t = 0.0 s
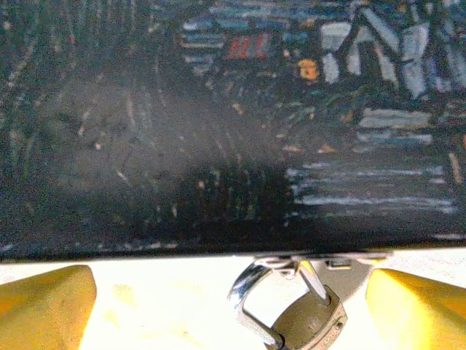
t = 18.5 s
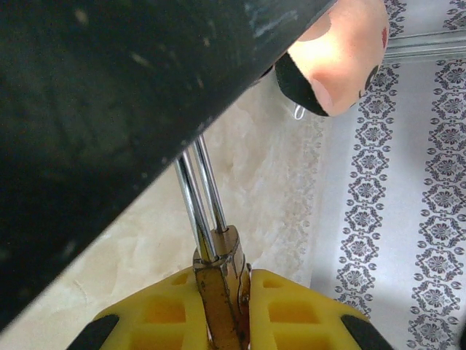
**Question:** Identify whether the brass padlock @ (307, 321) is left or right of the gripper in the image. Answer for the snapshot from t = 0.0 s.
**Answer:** right

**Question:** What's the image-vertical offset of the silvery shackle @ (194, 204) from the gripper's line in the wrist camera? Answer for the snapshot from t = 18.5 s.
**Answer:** 3 cm up

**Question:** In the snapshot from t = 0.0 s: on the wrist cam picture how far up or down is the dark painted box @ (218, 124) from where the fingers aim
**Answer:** 6 cm up

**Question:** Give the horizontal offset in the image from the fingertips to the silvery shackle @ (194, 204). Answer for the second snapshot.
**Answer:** 1 cm to the left

